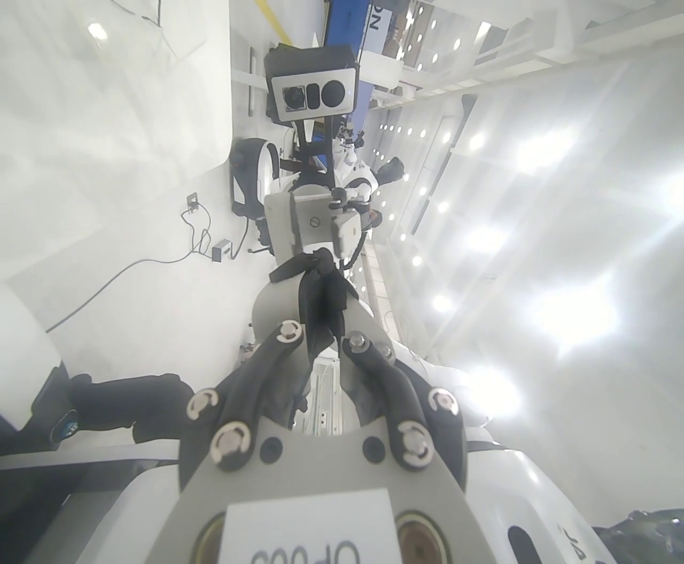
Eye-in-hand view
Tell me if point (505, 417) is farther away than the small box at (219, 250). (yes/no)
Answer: yes
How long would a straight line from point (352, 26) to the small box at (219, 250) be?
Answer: roughly 488cm
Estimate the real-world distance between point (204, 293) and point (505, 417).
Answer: roughly 504cm
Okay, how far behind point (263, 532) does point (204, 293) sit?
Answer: roughly 198cm
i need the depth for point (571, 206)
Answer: roughly 360cm
